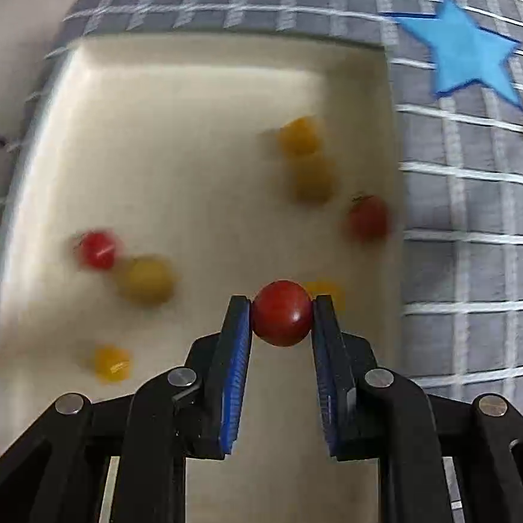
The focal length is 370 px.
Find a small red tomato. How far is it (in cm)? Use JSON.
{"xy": [283, 306], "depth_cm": 11.0}
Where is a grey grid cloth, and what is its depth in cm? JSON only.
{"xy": [500, 312], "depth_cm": 18.7}
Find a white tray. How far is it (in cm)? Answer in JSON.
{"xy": [156, 146], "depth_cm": 20.7}
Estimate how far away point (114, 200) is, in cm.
19.6
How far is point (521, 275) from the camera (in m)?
0.194
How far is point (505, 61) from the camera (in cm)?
24.6
